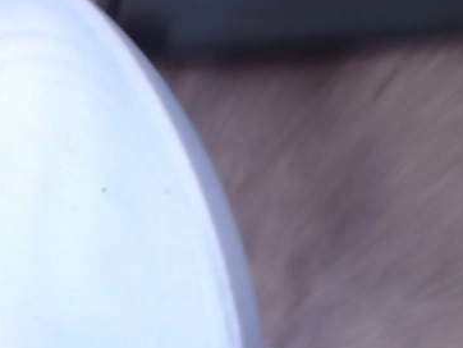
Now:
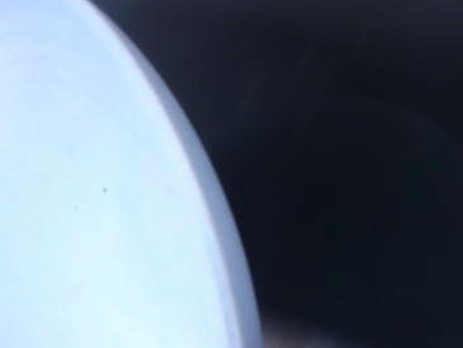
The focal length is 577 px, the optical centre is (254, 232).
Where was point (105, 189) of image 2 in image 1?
moved
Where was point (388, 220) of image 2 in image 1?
out of view
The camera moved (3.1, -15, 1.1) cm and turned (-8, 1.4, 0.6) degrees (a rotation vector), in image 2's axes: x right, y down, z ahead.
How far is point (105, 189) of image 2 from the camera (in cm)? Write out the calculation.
In image 1: it moved, so can't triangulate
Depth ≈ 14.7 cm
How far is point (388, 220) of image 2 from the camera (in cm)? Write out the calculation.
In image 1: out of view, so can't triangulate
Depth ≈ 18.5 cm
